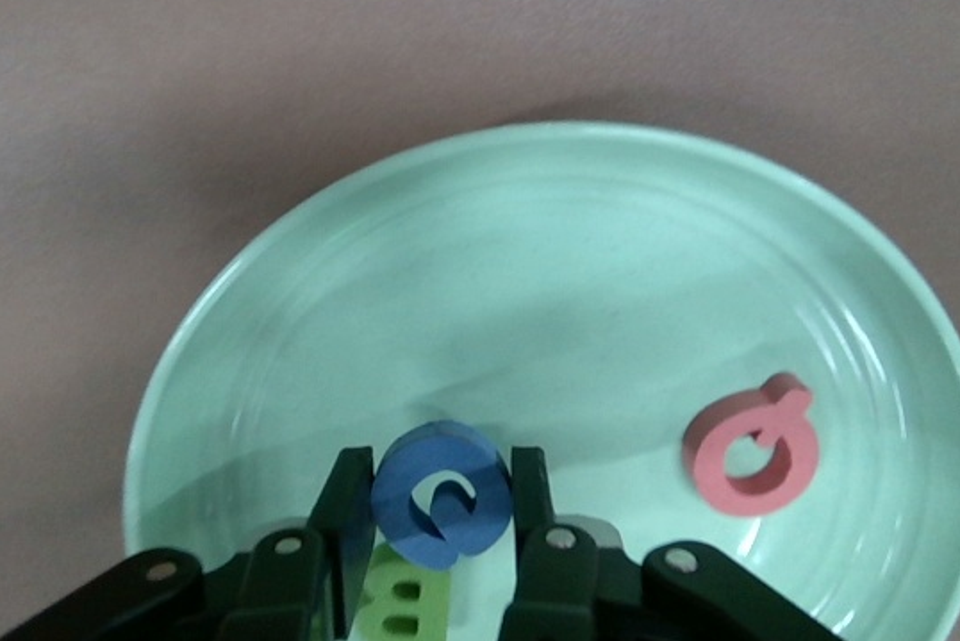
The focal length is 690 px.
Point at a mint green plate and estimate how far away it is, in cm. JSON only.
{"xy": [589, 286], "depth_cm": 16.6}
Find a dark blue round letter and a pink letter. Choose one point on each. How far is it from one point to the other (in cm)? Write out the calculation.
Dark blue round letter: pixel (439, 499), depth ≈ 14.5 cm
Pink letter: pixel (752, 443), depth ≈ 17.8 cm
Offset in the image plane ≈ 7.9 cm
Depth offset = 17.8 - 14.5 = 3.3 cm
Straight-line distance = √(offset in the image plane² + depth offset²) = √(7.9² + 3.3²) = 8.6 cm
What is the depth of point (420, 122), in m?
0.160
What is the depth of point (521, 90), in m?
0.158
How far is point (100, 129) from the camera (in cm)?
15.9
